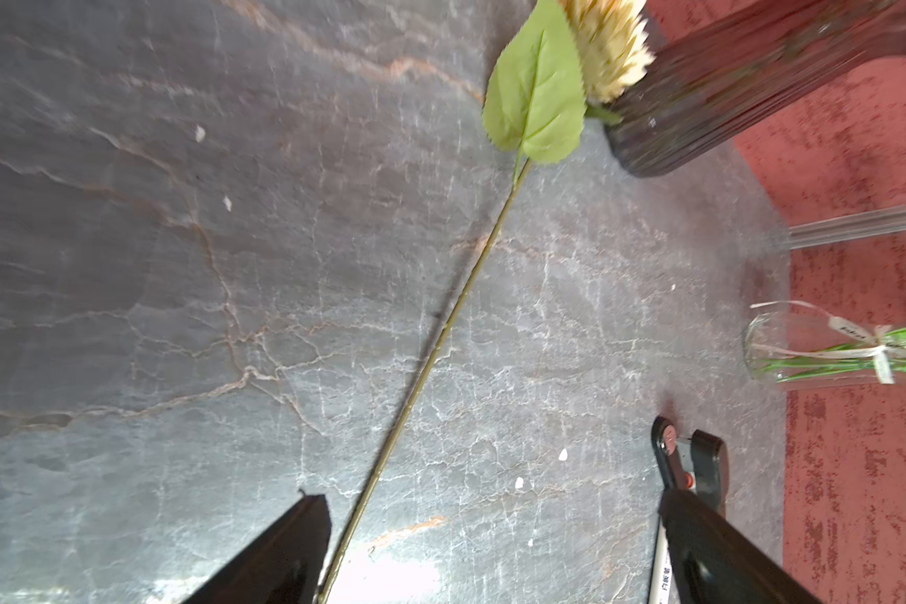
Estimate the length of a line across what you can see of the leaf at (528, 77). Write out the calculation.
Physical size: about 6.3 cm
Edges: (493, 71), (583, 87)
Size in the image = sqrt((583 - 493)^2 + (87 - 71)^2) = 91 px
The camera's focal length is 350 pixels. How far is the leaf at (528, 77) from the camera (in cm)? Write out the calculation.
Distance = focal length * physical size / size in the image = 350 * 6.3 / 91 = 24.2 cm
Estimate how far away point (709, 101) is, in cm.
27.8
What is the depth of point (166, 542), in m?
0.141
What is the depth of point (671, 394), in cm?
39.6
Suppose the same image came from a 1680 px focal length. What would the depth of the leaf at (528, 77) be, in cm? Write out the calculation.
Distance = focal length * physical size / size in the image = 1680 * 6.3 / 91 = 116.3 cm
